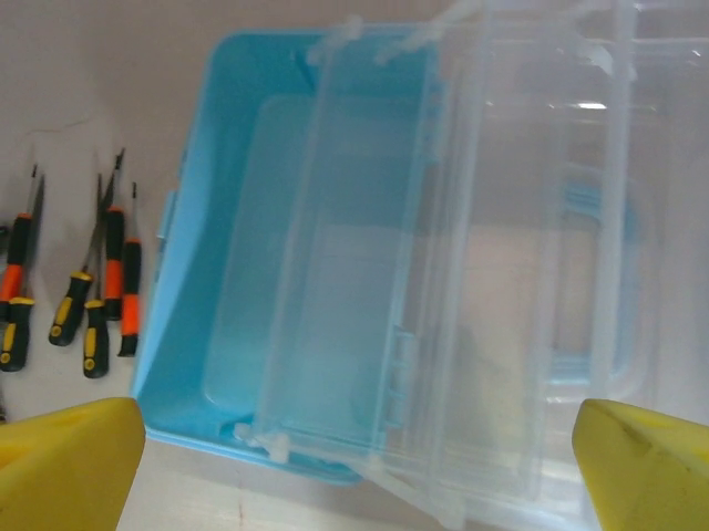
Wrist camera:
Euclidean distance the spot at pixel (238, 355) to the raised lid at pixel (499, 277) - 19.4 cm.
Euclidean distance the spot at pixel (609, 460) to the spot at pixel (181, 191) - 26.5 cm.
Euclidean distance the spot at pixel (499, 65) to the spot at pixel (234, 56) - 19.3 cm.
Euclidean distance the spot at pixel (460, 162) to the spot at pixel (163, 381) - 25.2 cm.
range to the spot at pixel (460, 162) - 31.4 cm.
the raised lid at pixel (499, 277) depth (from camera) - 29.4 cm.
